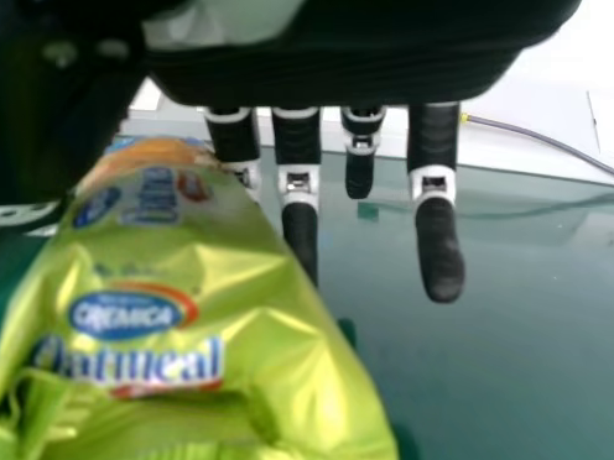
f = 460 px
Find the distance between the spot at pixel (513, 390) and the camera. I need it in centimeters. 16.8 centimeters
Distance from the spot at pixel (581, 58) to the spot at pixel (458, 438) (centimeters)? 51.8 centimeters
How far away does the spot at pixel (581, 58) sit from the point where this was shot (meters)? 0.485 meters
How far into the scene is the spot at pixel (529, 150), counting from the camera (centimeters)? 44.2 centimeters
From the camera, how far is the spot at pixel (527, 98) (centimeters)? 49.1 centimeters
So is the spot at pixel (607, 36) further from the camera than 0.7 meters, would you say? nope
